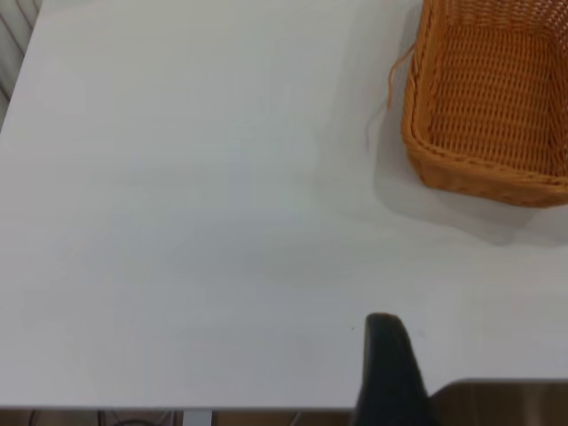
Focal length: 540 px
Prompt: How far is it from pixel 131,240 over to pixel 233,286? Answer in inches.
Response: ~4.3 inches

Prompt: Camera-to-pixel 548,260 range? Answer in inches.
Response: ~20.6 inches

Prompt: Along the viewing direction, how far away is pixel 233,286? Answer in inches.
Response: ~19.8 inches

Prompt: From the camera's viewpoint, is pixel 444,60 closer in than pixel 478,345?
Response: no

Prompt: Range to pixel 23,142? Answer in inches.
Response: ~22.5 inches

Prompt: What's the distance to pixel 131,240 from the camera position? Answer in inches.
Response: ~20.6 inches

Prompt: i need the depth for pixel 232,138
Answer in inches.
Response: ~22.9 inches

